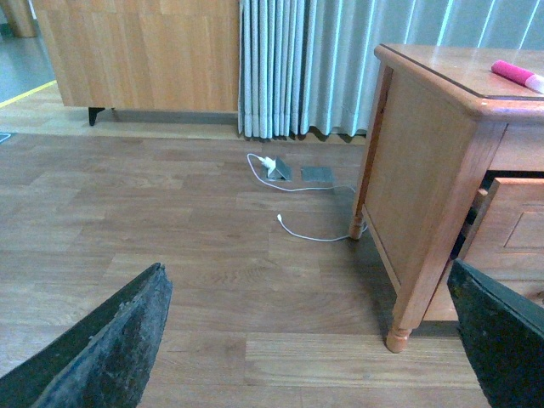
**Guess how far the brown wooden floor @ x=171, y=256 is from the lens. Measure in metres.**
0.912

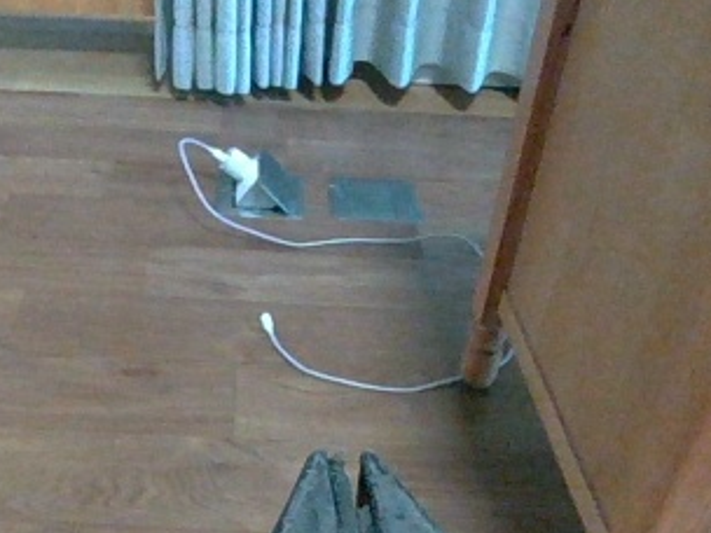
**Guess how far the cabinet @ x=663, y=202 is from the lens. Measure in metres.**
0.570

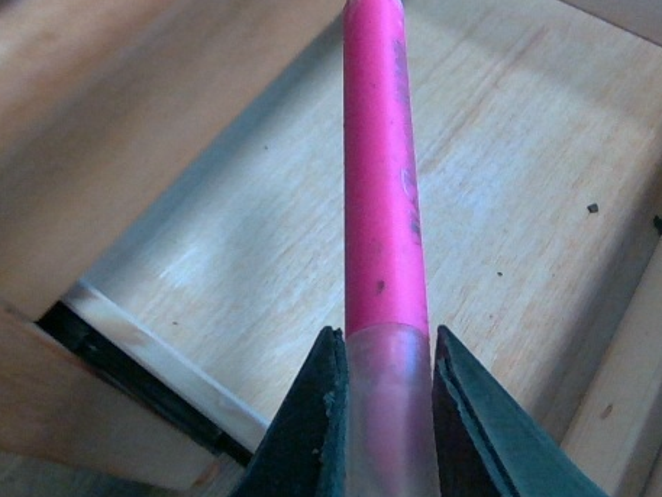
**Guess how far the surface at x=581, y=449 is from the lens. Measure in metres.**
0.227

